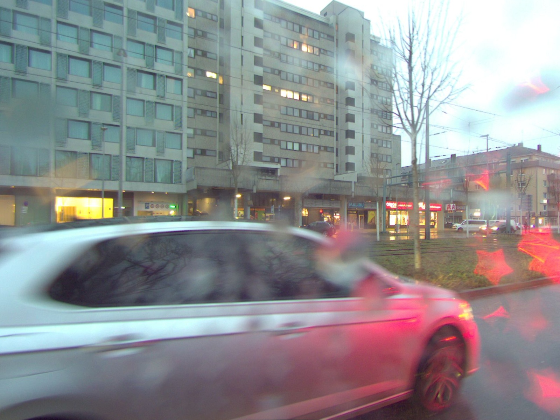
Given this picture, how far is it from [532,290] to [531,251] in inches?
341

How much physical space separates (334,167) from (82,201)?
40.6 m

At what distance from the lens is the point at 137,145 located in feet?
114

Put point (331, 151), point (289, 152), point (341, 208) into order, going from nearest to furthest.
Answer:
point (341, 208) < point (289, 152) < point (331, 151)

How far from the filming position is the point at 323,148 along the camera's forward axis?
60.6 meters

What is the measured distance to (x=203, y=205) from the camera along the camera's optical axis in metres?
55.6

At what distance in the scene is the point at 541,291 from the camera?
6821 millimetres

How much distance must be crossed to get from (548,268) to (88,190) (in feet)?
120

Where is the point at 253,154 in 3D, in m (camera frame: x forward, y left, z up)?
(51.37, 3.86, 7.87)

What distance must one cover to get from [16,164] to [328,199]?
3369 centimetres

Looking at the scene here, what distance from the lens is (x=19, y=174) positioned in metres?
30.0

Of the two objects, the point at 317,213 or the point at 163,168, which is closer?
the point at 163,168

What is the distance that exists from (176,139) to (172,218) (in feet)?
30.6

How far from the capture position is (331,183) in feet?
147

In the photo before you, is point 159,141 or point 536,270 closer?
point 536,270

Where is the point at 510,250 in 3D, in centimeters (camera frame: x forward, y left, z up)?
(1376, -935, -158)

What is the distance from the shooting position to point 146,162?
115ft

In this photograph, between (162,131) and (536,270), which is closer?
(536,270)

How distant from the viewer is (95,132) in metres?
33.0

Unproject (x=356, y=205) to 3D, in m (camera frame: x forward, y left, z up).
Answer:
(56.27, -12.62, 0.66)

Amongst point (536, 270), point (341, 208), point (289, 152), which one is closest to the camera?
point (536, 270)

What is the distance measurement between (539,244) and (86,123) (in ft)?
119

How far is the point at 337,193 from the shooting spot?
49.1 metres
